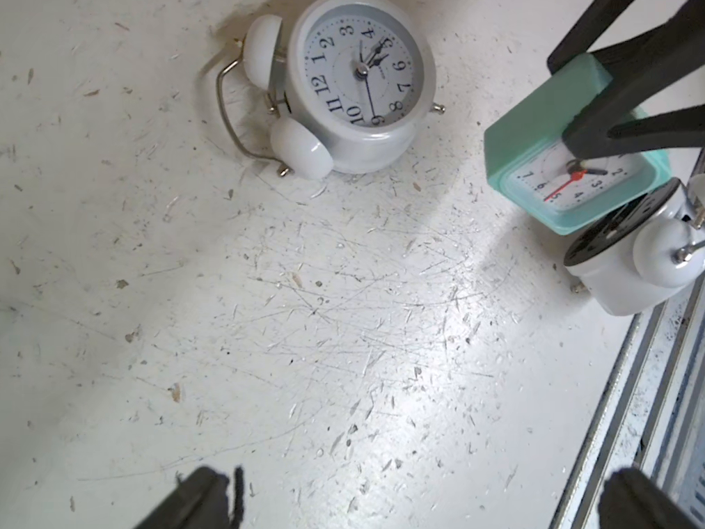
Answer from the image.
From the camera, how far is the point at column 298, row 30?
Approx. 23.0 cm
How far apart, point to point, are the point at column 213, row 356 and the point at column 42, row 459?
Approx. 7.4 cm
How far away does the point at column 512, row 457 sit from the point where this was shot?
Approx. 28.8 cm
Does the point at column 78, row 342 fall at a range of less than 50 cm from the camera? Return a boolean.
True
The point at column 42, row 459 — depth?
Approx. 22.5 cm
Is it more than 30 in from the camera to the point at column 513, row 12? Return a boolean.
False
